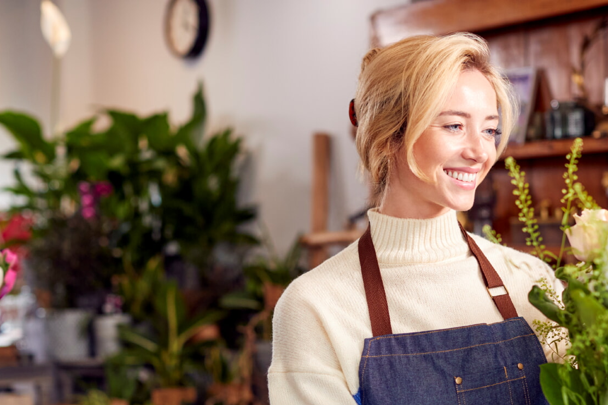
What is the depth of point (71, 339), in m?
4.20
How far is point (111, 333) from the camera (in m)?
4.13
